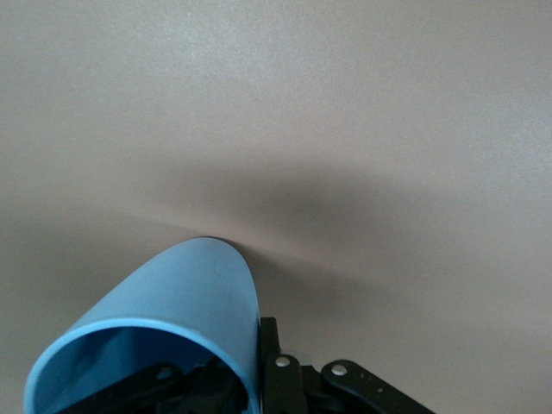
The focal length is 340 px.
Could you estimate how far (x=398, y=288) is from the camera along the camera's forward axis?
0.23 meters

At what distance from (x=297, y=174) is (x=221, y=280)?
0.08 m

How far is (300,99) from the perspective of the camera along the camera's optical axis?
0.19 metres

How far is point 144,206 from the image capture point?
20.1 centimetres

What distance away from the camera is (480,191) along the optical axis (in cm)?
20.9

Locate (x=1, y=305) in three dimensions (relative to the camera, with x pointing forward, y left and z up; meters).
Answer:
(0.215, 0.180, -0.062)

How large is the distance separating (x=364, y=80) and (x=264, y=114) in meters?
0.06

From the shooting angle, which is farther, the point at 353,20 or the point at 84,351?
the point at 353,20

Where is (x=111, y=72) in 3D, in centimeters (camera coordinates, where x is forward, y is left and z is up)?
(17.9, 9.0, 7.5)

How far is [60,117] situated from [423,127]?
0.678ft

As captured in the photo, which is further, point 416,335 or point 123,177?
point 416,335

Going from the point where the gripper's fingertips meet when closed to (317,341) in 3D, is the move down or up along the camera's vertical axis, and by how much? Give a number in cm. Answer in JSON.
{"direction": "down", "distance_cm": 3.0}

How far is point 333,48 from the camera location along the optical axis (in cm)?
18.1

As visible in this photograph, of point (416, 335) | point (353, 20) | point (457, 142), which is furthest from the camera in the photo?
point (416, 335)

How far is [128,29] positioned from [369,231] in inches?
7.03

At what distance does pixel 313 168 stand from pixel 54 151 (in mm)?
149

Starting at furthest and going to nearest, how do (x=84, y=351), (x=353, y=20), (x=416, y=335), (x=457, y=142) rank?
(x=416, y=335), (x=457, y=142), (x=353, y=20), (x=84, y=351)

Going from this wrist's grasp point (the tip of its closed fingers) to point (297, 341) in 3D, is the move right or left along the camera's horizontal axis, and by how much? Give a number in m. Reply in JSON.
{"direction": "right", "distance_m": 0.023}

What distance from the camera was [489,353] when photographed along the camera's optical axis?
0.809 feet

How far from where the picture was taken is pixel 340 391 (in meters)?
0.10

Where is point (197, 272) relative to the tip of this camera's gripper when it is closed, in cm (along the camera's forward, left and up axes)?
(-2.3, 2.4, 3.6)

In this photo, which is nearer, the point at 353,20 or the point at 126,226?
the point at 353,20

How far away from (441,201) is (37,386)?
217 mm

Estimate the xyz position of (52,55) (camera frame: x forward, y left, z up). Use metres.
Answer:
(0.175, 0.120, 0.082)

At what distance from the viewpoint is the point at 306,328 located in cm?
23.2

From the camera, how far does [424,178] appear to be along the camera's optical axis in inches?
8.05

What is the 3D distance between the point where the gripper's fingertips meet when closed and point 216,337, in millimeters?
64
